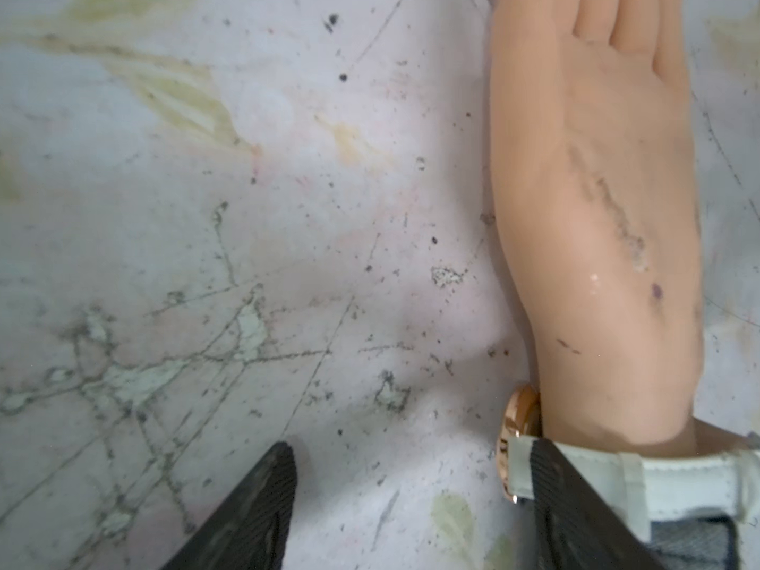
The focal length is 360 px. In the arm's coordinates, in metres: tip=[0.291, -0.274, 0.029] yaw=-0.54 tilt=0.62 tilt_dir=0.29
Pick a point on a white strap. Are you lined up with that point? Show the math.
White strap: pixel (722, 484)
Where the gripper would land if lowered vertically: (392, 436)
Gap right in the picture ~ 0.078 m
Gap up in the picture ~ -0.008 m
Picture right, in the arm's axes = (cos(yaw), sin(yaw)) = (cos(-0.54), sin(-0.54)) = (0.858, -0.514)
Picture up, in the arm's axes = (-sin(yaw), cos(yaw)) = (0.514, 0.858)
Move = gap right * picture right + gap up * picture up = 0.078 * (0.858, -0.514) + (-0.008) * (0.514, 0.858) = (0.063, -0.047) m
Target = tip + move = (0.291, -0.274) + (0.063, -0.047) = (0.354, -0.321) m
Length of the move = sqrt(0.063**2 + (-0.047)**2) = 0.079 m
Lined up (within 0.02 m)? 0.079 >= 0.02, so no
